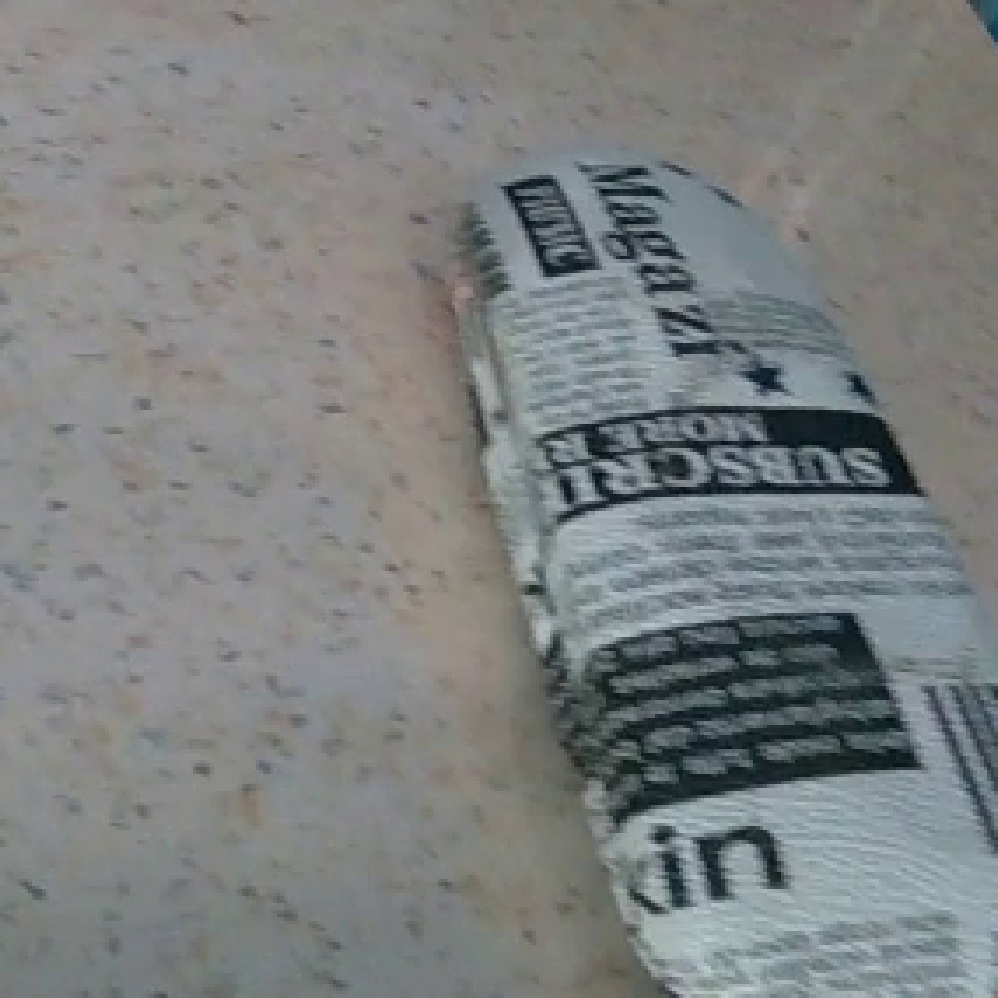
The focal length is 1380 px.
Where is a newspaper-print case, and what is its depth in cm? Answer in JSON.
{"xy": [747, 604], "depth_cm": 18.3}
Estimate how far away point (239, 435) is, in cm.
22.5
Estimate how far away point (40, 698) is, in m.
0.185
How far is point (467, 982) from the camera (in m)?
0.178
